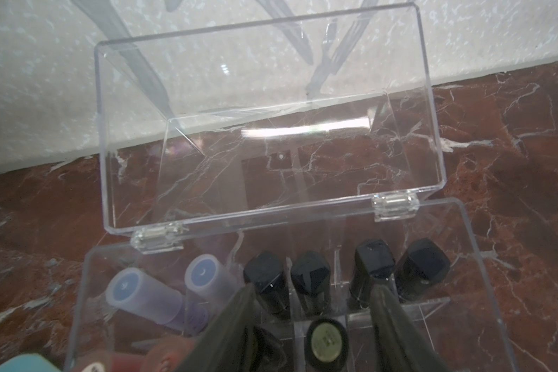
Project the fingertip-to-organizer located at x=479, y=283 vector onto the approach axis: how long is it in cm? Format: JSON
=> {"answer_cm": 6.0}
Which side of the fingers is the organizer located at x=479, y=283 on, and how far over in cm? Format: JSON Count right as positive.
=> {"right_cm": 12.7}
